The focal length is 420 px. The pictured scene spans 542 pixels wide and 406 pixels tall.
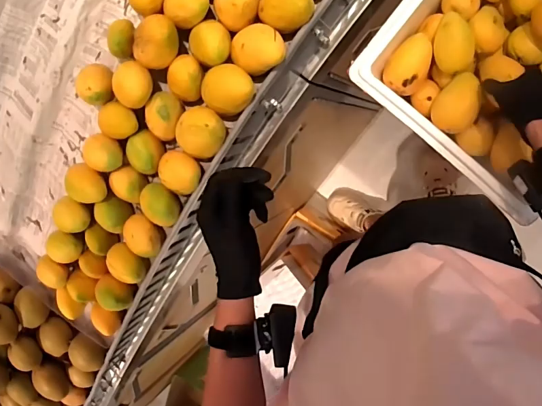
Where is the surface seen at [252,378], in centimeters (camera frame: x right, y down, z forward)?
(-2.6, 20.1, 45.3)

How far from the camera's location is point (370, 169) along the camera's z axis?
4.877ft

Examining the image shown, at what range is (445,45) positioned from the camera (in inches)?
22.12

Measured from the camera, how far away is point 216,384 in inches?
17.08

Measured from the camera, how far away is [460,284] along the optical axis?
0.358m

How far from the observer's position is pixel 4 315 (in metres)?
0.722

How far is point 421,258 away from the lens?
0.398 m

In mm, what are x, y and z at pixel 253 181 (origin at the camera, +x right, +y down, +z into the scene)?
(-19, -24, 459)

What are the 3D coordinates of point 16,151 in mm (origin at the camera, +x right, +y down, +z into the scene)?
(-511, -100, 724)

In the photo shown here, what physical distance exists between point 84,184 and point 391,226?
1.549 feet

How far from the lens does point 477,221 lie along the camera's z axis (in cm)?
48.1

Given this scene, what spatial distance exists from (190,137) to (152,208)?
126 millimetres

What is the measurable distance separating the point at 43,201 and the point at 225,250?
53.9 cm

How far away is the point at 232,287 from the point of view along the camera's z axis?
45.6cm

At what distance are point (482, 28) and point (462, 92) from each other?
0.113 meters

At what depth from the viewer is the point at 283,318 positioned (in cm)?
46.9

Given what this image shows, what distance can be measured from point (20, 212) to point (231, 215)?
0.625m
